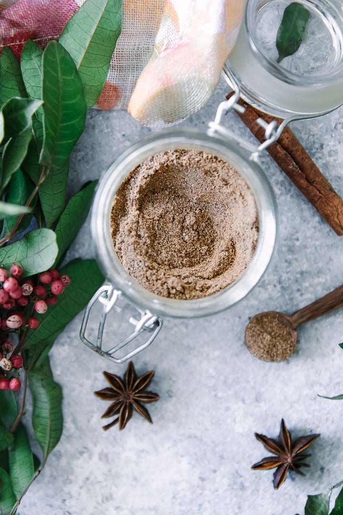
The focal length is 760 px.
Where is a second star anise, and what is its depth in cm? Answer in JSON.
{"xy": [284, 454], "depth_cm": 34.6}
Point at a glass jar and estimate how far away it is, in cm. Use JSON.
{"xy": [128, 283], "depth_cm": 29.2}
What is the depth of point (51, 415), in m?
0.338
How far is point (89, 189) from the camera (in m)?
0.325
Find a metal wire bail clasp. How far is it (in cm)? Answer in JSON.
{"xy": [139, 325], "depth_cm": 30.1}
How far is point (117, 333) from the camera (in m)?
0.344
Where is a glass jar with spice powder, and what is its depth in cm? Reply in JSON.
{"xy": [179, 230], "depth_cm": 30.2}
